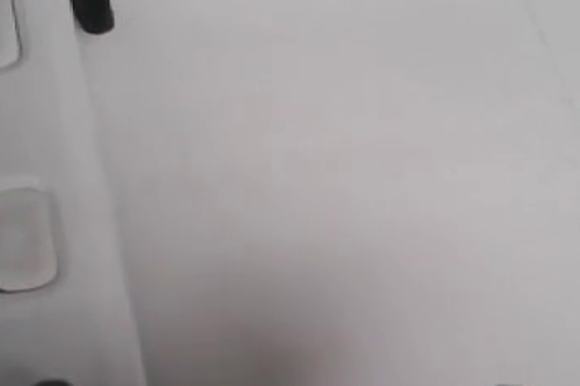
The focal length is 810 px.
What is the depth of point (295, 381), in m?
0.163
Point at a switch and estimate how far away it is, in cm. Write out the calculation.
Pixel: (15, 216)
Edge pixels: (13, 191), (25, 290)
Span in the image = √((25 - 13)² + (290 - 191)²) = 100 px
Actual span ≈ 1.7 cm
Distance = focal length · actual span / span in the image = 810 · 1.7 / 100 = 13.8 cm
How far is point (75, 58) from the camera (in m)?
0.148
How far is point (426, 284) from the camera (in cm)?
17.2
